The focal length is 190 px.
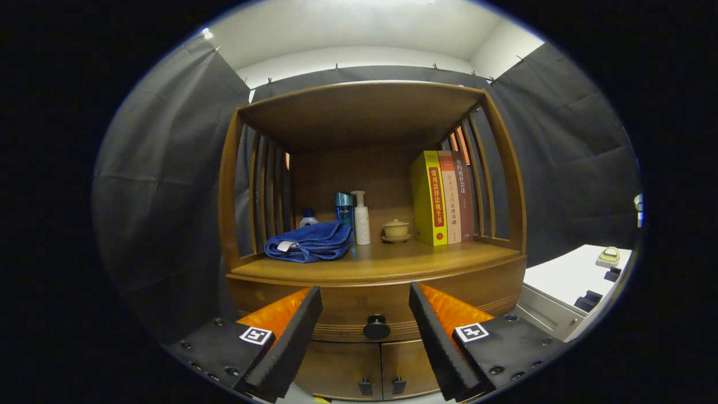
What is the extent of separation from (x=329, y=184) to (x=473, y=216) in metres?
0.48

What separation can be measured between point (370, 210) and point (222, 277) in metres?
0.81

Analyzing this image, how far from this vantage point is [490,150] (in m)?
0.87

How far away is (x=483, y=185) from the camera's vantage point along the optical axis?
411mm

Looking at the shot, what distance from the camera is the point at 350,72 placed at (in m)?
1.20

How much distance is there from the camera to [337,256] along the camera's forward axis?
1.232 ft

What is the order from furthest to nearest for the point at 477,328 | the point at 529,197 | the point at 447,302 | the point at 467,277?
the point at 529,197 > the point at 467,277 > the point at 447,302 > the point at 477,328

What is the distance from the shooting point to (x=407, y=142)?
63.1 centimetres

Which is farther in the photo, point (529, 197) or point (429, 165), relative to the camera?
point (529, 197)

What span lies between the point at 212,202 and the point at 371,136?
0.80 meters

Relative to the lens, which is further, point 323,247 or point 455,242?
point 455,242

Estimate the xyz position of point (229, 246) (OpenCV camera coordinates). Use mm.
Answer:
(-256, 95, 301)

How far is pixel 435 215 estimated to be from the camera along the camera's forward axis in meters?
0.45

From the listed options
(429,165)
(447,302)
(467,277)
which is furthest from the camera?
(429,165)

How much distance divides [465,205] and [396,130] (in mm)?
321

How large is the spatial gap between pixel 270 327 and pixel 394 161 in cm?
64.9

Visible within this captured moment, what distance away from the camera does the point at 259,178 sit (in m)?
0.47

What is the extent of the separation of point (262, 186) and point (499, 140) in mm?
577

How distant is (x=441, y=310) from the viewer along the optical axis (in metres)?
0.09

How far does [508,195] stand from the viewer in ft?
0.95

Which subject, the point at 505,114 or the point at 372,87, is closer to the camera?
the point at 372,87

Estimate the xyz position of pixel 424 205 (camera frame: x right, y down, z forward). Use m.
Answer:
(0.183, 0.009, 0.515)

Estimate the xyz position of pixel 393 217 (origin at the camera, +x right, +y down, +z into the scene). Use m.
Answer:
(0.117, 0.059, 0.631)
